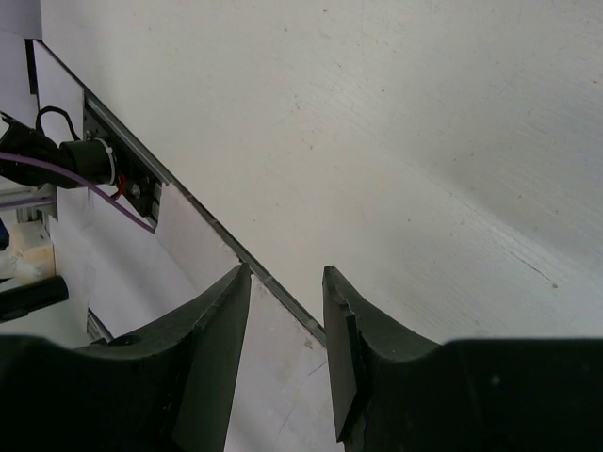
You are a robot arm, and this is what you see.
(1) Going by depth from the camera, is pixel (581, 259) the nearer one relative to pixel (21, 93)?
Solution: Yep.
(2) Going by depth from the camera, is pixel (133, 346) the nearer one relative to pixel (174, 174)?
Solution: Yep.
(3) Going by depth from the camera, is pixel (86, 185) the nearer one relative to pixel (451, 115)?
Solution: Nope.
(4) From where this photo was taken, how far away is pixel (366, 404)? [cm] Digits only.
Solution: 6.2
